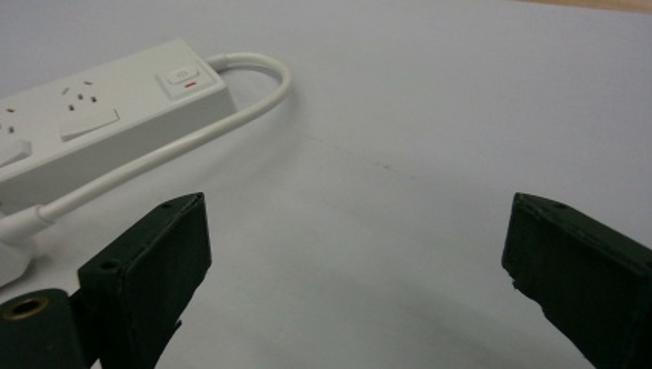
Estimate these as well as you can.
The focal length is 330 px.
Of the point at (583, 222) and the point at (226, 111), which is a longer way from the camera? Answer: The point at (226, 111)
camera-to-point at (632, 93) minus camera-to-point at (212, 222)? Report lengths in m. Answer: Approximately 0.038 m
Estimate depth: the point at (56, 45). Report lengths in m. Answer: Approximately 0.311 m
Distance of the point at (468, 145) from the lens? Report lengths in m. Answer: Approximately 0.182 m
